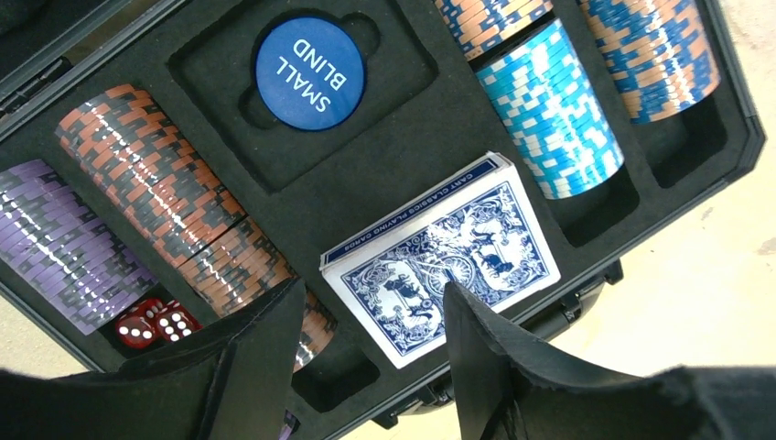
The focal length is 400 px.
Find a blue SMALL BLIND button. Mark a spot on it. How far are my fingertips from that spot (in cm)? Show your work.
Where the fingertips would meet: at (373, 287), depth ≈ 14.8 cm
Blue SMALL BLIND button: at (311, 75), depth ≈ 17.7 cm
Forward = object depth - fingertip depth = 17.7 - 14.8 = 2.9 cm
Right of the fingertips ≈ -2.9 cm
Down from the fingertips ≈ -9.0 cm
Total distance = √(forward² + right² + down²) = √(2.9² + (-2.9)² + (-9.0)²) = 9.9 cm
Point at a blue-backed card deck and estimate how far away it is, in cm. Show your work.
Position in the image: (461, 236)
Edge pixels: (358, 318), (533, 211)
Size in pixels = √((533 - 358)² + (318 - 211)²) = 205 px
True size ≈ 9.0 cm
Distance = focal length · true size / size in pixels = 400 · 9.0 / 205 = 17.6 cm
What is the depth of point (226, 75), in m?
0.170
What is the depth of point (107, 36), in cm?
15.0
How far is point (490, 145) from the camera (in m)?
0.177
